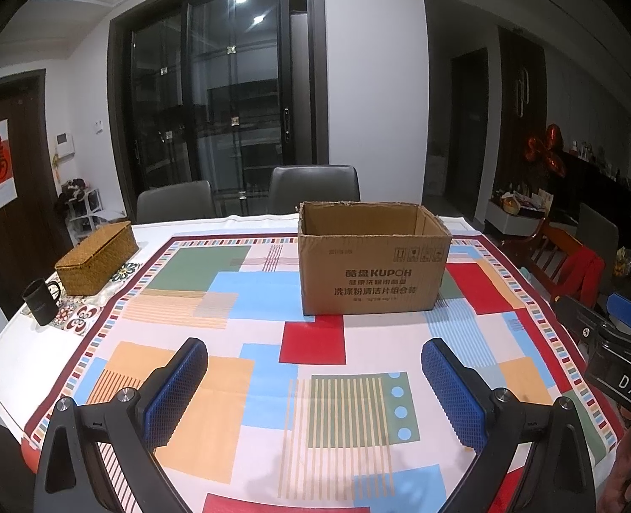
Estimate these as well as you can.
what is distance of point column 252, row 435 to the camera The camera is 25.0 centimetres from point column 252, row 435.
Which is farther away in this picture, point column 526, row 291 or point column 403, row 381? That would be point column 526, row 291.
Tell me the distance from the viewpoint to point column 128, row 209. Its depth is about 163.2 centimetres.
